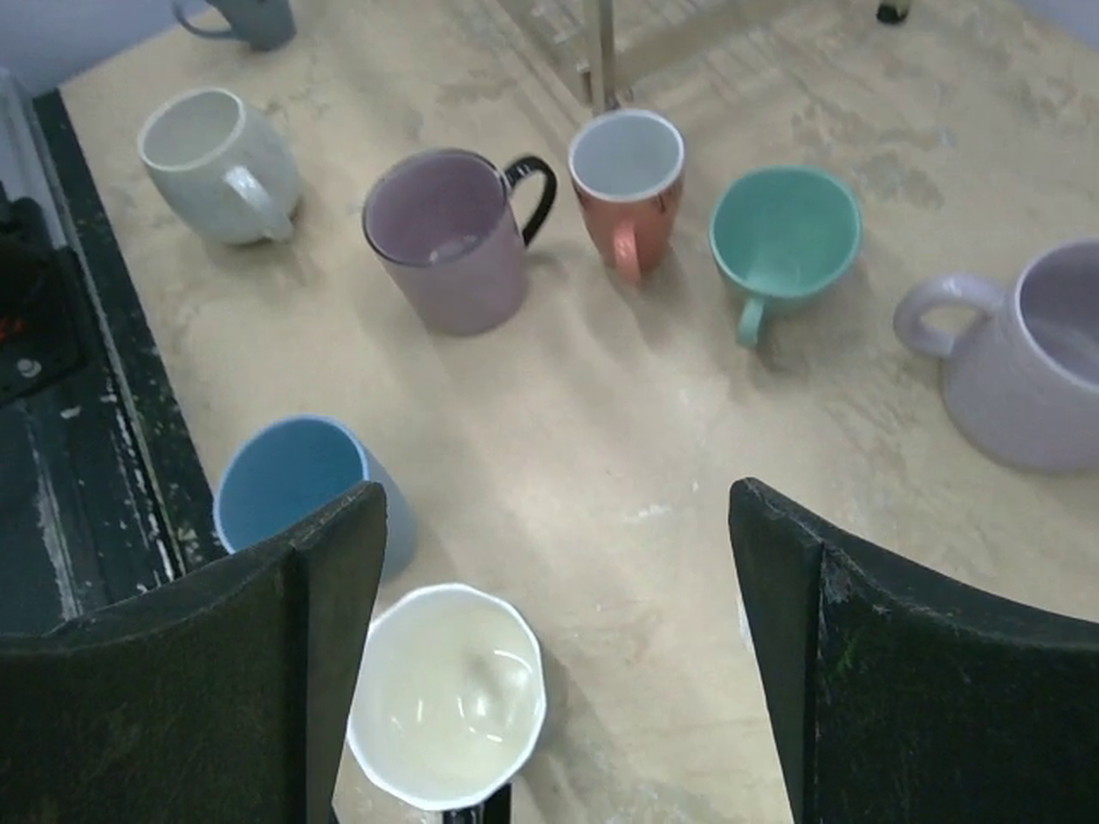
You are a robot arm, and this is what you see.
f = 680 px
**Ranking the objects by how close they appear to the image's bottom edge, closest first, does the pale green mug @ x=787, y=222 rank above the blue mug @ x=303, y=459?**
No

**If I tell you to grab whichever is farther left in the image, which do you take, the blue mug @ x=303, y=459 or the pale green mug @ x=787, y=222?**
The blue mug

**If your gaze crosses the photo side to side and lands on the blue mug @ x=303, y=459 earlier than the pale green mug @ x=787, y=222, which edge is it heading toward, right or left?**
Right

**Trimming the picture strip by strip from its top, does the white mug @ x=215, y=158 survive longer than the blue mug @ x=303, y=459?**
No

